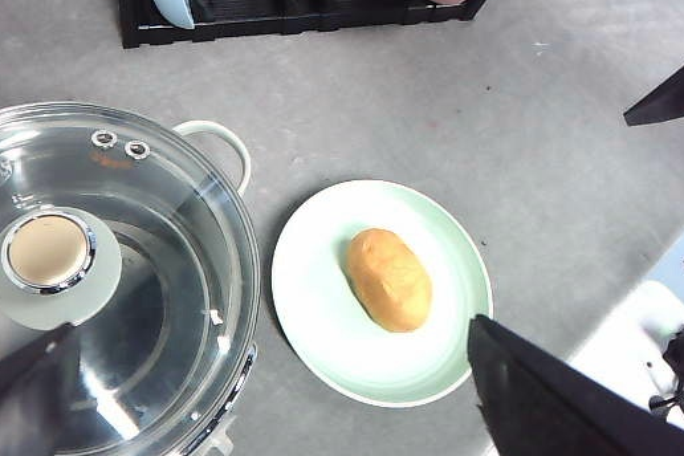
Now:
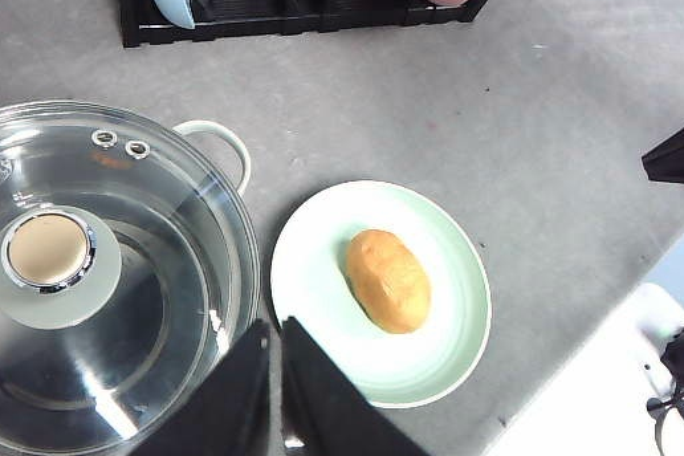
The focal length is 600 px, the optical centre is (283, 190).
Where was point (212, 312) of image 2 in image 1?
[213, 312]
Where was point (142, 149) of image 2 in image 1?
[142, 149]
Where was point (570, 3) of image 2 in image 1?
[570, 0]
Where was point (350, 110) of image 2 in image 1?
[350, 109]
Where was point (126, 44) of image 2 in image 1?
[126, 45]
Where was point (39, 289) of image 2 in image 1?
[39, 290]
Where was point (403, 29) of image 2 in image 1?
[403, 28]
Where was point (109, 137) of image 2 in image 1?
[109, 138]
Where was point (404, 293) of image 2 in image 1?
[405, 292]
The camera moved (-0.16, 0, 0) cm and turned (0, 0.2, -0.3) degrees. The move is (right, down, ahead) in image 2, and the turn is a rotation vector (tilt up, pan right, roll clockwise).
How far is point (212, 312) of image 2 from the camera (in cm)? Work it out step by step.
Match in image 1: (213, 312)
Lens distortion: small
With the camera's turn undone = (213, 312) rotated by (0, -0.2, 0.3) degrees = (210, 312)
Disparity in x = 210 - 212 = -2 px, too small to triangulate
Estimated depth ≈ 46.3 cm
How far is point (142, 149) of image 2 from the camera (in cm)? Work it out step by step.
Match in image 1: (142, 149)
Lens distortion: small
With the camera's turn undone = (142, 149) rotated by (0, -0.2, 0.3) degrees = (140, 148)
Disparity in x = 140 - 142 = -2 px, too small to triangulate
Estimated depth ≈ 42.1 cm
